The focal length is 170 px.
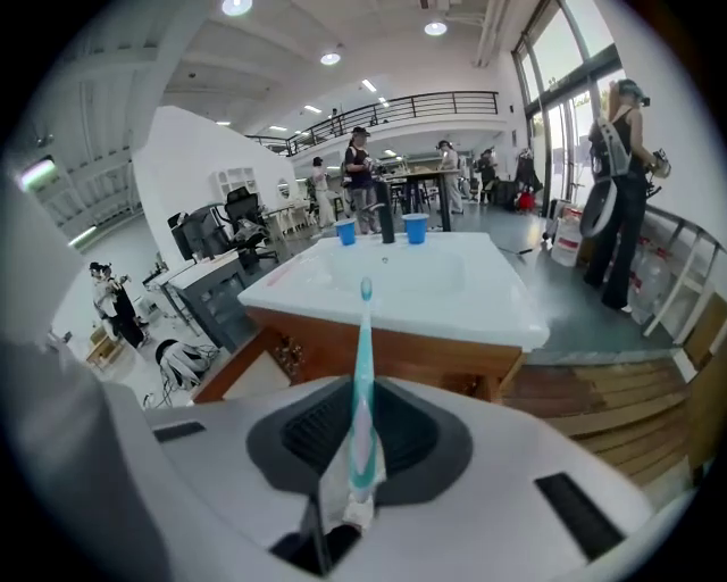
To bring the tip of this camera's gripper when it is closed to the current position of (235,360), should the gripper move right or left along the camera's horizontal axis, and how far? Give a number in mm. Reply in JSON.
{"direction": "left", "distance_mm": 324}

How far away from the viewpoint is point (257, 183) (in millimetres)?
3269

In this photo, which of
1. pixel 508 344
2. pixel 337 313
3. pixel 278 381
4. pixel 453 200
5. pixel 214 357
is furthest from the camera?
pixel 453 200

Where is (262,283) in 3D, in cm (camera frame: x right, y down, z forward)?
(-27.8, -1.9, 41.8)

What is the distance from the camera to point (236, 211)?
1938 mm

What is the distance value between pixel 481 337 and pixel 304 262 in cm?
48.3

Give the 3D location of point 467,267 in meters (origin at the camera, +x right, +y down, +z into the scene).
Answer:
(0.209, -0.048, 0.325)

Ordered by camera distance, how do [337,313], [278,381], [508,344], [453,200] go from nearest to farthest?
[508,344]
[337,313]
[278,381]
[453,200]

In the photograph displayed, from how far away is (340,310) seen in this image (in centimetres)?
26.9

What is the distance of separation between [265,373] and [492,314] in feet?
1.86

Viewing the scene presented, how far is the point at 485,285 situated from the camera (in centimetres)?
26.3

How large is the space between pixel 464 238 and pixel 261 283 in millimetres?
580

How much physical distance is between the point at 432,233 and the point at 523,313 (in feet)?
1.28

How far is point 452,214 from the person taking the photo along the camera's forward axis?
304.6cm

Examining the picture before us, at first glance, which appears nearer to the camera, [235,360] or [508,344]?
[508,344]

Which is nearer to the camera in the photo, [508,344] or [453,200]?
[508,344]

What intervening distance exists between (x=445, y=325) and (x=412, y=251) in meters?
0.28

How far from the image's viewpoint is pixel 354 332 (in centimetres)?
27.0

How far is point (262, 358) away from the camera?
42.8 cm

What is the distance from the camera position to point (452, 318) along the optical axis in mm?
216

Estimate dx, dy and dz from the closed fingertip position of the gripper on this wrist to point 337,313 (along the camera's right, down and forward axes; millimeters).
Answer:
(-39, -17, 164)

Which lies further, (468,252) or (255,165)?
(255,165)

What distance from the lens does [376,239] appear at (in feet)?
1.88

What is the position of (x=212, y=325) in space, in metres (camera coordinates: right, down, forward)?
(-0.925, 0.210, 0.816)

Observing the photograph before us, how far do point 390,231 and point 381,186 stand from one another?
0.13 m

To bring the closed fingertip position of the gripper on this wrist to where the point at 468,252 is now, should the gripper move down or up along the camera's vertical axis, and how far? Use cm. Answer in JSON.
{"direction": "up", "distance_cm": 14.5}

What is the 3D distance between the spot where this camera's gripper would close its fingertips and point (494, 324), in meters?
0.19
